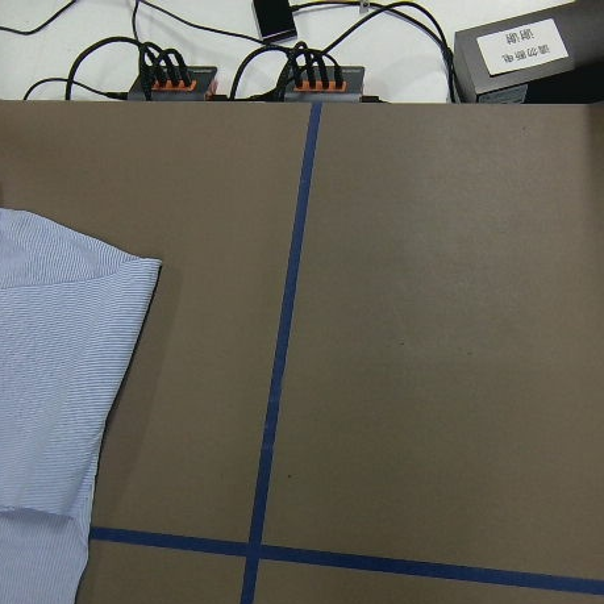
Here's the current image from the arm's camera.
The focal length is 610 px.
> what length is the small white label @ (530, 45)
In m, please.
0.079 metres.
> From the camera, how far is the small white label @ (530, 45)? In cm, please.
61.1 centimetres.
